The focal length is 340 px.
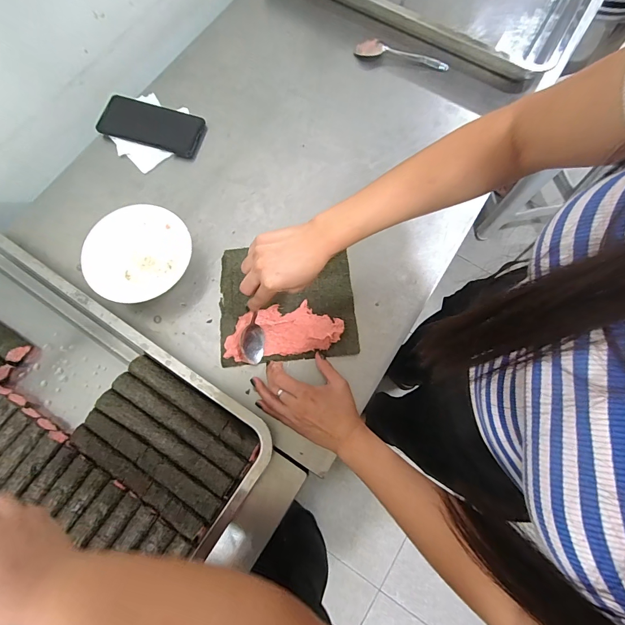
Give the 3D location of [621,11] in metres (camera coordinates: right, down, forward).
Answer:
(0.829, -0.810, 0.913)

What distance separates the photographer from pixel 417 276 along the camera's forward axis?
0.521 metres

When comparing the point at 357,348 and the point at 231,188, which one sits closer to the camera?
the point at 357,348

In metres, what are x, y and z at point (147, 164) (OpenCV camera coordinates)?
(-0.275, -0.246, 0.566)

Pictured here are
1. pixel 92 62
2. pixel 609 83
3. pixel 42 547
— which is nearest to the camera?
pixel 609 83

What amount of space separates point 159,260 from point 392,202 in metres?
0.347

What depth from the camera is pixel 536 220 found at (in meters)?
1.408

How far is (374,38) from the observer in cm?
63.7

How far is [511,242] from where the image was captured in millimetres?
1418

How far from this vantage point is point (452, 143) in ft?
1.049

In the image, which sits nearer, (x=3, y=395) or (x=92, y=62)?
(x=3, y=395)

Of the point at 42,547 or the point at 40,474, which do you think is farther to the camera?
the point at 40,474

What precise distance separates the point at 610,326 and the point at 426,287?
363 millimetres

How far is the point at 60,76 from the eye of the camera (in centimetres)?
54.2

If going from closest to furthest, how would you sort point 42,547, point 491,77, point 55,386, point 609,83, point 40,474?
point 609,83, point 42,547, point 40,474, point 55,386, point 491,77

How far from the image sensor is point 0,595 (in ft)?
0.875

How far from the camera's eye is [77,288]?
458 mm

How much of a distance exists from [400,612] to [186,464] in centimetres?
109.1

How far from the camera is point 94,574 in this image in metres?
0.285

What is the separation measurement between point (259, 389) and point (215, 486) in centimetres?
12.6

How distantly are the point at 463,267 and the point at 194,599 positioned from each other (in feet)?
4.499

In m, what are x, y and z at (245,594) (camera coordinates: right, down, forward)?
(-0.054, 0.228, 0.275)

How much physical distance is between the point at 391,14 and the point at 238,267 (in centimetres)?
55.5
